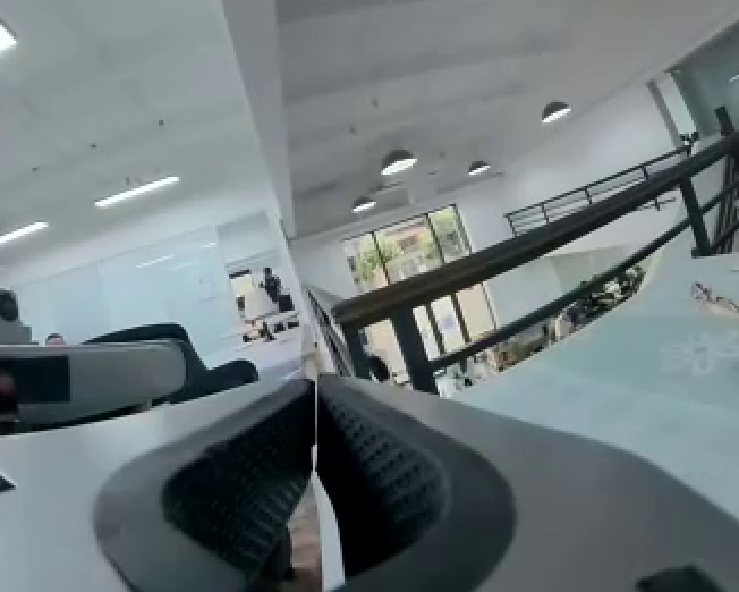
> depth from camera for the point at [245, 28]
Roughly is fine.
110 cm
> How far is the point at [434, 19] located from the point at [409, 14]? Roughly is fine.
40 cm
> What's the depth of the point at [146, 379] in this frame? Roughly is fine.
14 cm
